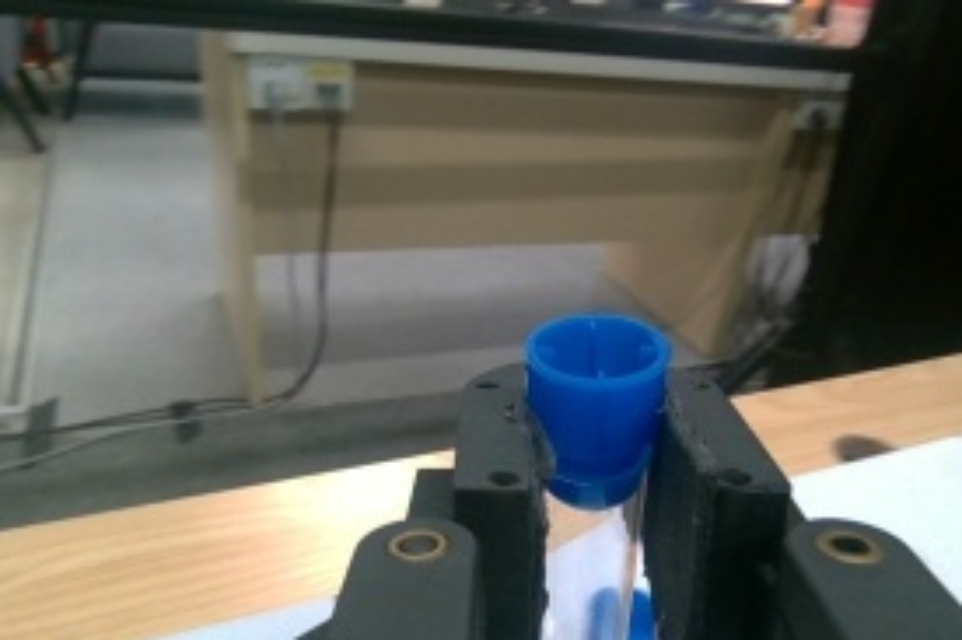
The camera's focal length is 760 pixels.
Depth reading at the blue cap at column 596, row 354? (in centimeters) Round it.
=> 12
